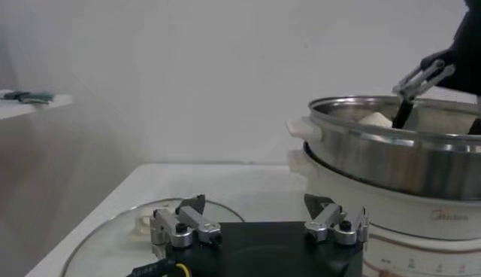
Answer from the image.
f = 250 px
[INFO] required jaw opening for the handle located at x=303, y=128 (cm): 4.0
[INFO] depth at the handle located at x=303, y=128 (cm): 36.0
